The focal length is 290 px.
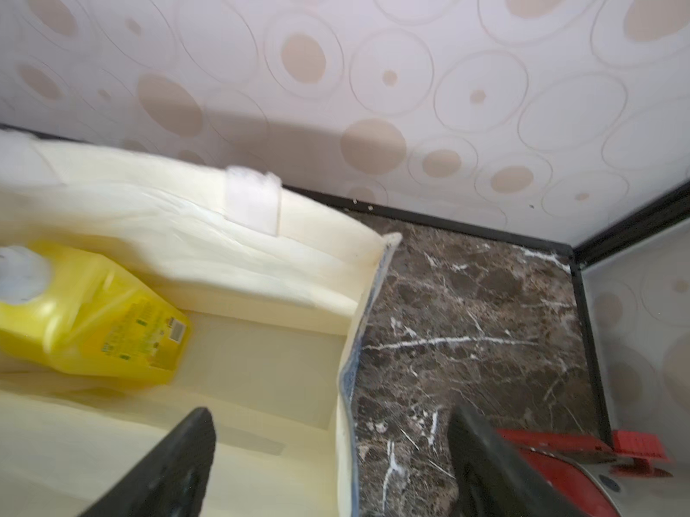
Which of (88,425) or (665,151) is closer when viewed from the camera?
(88,425)

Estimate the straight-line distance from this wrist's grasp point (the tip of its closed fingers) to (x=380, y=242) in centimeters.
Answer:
9.5

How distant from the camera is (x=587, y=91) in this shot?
34.1 centimetres

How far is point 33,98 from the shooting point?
0.477 m

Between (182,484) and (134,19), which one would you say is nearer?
(182,484)

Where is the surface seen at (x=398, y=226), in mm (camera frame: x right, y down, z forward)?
(95, -53, 523)

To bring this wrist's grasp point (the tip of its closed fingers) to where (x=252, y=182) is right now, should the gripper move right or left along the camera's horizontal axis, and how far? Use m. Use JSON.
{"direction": "left", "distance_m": 0.051}

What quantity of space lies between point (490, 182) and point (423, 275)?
175mm

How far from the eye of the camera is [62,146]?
0.568ft

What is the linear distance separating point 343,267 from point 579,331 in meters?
0.474

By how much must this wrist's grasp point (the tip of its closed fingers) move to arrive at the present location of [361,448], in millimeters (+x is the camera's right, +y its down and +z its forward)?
(25, 181, 284)

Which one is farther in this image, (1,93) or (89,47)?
(1,93)

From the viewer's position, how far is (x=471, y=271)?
0.503 meters

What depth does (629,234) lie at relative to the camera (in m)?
0.482

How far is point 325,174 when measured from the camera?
528 millimetres

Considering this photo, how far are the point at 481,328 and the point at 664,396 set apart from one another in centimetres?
23.9

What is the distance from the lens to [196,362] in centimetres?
38.9

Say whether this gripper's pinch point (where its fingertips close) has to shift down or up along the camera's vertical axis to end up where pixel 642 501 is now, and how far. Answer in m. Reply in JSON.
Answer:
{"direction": "down", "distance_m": 0.124}

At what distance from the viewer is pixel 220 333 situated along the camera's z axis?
40.7 cm

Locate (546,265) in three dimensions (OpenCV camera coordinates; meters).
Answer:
(0.350, 0.011, 0.524)

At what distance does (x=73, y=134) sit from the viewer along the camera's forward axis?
21.25 inches

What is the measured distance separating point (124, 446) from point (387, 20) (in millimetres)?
420

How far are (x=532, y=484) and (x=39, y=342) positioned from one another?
298 mm

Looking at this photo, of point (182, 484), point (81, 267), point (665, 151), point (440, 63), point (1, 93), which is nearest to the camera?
point (182, 484)

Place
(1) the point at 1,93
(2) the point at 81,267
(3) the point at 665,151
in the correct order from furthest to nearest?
(1) the point at 1,93
(3) the point at 665,151
(2) the point at 81,267

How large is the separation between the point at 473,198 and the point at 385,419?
36.6 cm

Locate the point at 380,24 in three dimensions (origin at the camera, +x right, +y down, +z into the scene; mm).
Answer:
(38, -238, 316)
